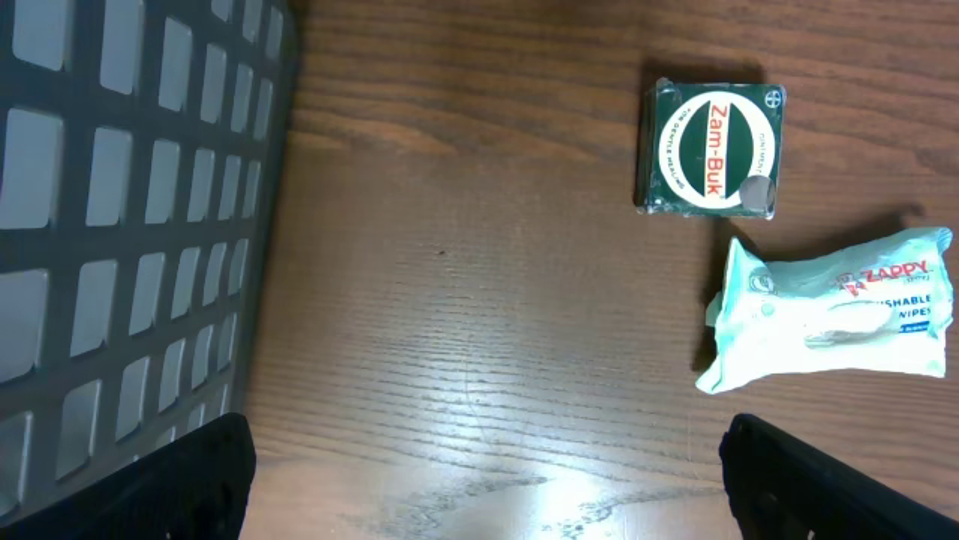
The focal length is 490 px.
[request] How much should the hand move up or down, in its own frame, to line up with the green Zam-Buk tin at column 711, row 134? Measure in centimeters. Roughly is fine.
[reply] up: 3cm
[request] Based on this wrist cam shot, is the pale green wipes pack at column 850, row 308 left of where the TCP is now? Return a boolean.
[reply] false
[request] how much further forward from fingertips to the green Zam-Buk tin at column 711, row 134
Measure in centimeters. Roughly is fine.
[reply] 17cm
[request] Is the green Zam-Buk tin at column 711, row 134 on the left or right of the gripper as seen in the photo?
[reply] right
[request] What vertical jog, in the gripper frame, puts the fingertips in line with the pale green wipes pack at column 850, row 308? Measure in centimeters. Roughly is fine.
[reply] down: 4cm
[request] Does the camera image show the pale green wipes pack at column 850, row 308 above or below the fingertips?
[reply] above
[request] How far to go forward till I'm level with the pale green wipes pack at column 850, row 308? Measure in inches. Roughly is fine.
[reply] 5in
